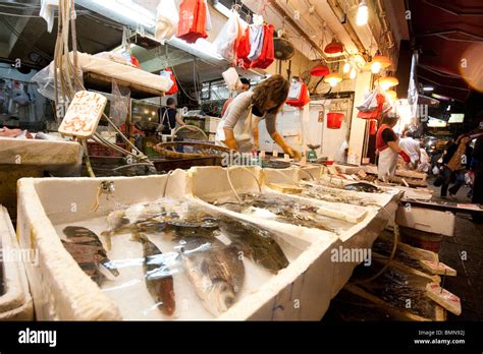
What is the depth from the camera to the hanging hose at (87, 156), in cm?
161.0
